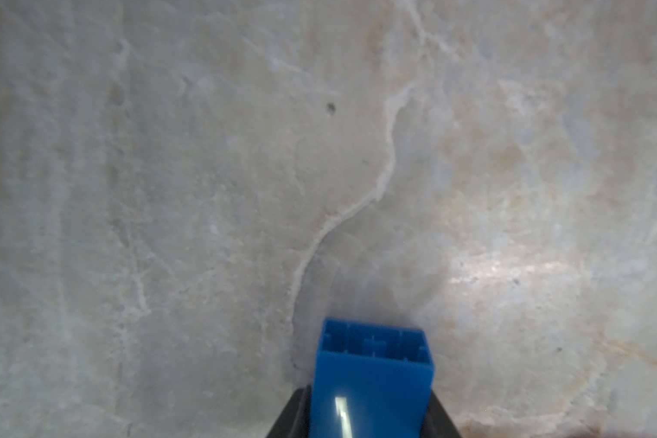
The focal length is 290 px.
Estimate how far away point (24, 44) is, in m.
0.069
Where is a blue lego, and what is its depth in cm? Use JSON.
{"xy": [375, 368], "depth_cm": 7.7}
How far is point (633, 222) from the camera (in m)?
0.079
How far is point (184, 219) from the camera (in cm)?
8.1
